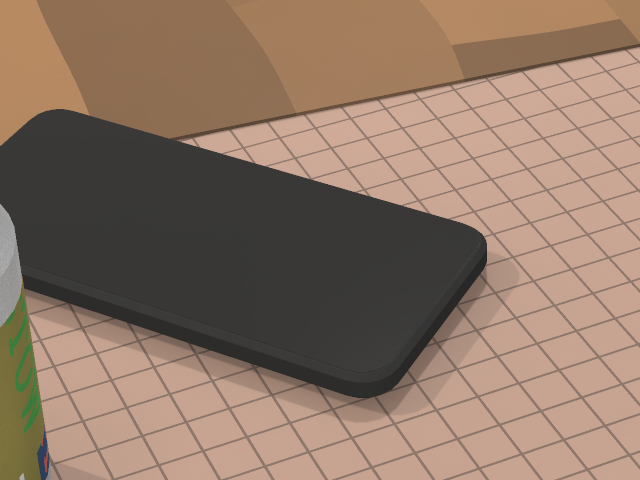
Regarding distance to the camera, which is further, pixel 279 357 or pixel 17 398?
pixel 279 357

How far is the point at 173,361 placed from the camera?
533mm

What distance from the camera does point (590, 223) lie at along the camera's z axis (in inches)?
22.61

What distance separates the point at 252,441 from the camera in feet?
1.667

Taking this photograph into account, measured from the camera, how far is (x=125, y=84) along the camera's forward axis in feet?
2.086

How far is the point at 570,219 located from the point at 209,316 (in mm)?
111

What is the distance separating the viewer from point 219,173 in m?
0.583

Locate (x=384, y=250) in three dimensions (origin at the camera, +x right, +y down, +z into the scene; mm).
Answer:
(17, 3, 552)

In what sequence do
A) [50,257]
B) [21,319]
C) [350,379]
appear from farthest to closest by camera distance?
[50,257], [350,379], [21,319]

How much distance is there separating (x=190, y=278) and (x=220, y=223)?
2.5cm

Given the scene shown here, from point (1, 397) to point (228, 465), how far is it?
0.246ft

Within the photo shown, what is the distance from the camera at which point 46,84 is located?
63.7 cm

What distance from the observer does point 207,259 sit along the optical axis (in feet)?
1.809

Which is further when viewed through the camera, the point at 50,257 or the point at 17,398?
the point at 50,257

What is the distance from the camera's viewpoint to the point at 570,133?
0.609 metres

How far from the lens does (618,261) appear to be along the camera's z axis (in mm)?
560

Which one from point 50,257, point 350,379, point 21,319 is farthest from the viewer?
point 50,257

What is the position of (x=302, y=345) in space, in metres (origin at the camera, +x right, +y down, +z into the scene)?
(-0.004, 0.027, 0.522)

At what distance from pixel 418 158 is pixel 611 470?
13.8 centimetres

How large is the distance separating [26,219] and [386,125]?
115mm

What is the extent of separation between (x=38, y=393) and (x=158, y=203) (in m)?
0.114

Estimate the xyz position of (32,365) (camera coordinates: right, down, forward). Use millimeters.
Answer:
(-64, 28, 461)

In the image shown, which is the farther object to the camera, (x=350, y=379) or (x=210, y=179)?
(x=210, y=179)
